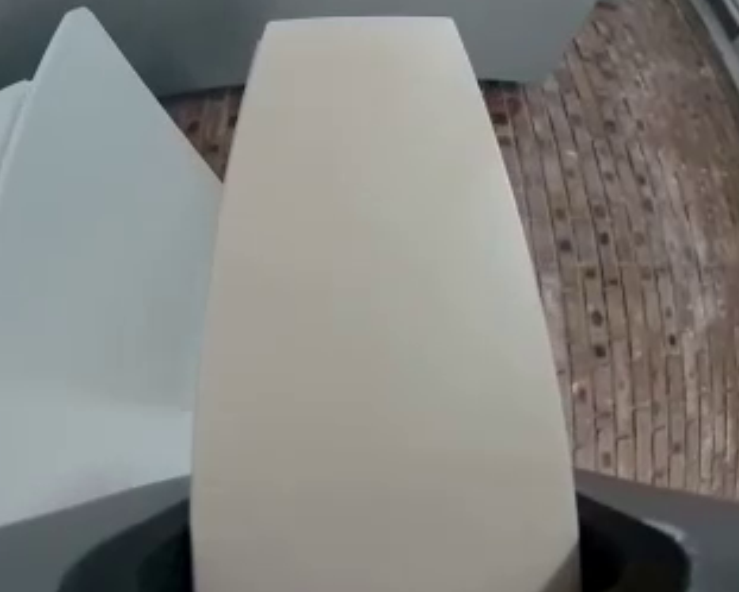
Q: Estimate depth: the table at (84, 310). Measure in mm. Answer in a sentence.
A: The distance from the camera to the table at (84, 310) is 296 millimetres.
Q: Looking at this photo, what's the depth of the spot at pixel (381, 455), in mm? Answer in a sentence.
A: In camera coordinates, the spot at pixel (381, 455) has a depth of 75 millimetres.
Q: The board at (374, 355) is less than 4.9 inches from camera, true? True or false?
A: True.
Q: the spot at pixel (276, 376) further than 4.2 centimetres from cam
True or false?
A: True.
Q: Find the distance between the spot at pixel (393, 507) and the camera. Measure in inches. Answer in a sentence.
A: The spot at pixel (393, 507) sits 3 inches from the camera.
